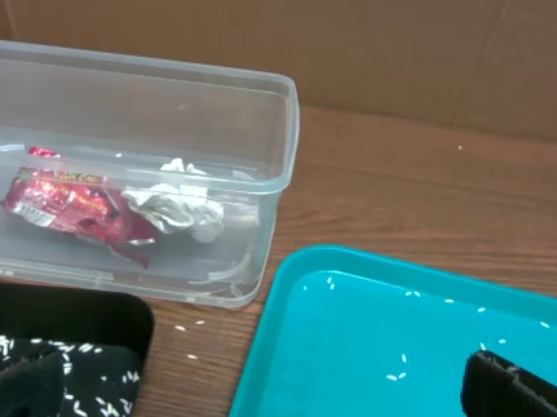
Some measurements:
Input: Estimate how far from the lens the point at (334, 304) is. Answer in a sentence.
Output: The distance between the lens and the point at (334, 304) is 30.9 cm.
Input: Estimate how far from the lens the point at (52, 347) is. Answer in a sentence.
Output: The distance between the lens and the point at (52, 347) is 25.2 cm.
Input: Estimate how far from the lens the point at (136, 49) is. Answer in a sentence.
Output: The distance between the lens and the point at (136, 49) is 59.5 cm.
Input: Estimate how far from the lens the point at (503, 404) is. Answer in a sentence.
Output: The distance between the lens and the point at (503, 404) is 8.1 cm.
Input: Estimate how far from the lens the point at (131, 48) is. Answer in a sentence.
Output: The distance between the lens and the point at (131, 48) is 59.4 cm.
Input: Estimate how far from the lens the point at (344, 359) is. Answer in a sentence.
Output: The distance between the lens and the point at (344, 359) is 27.3 cm.
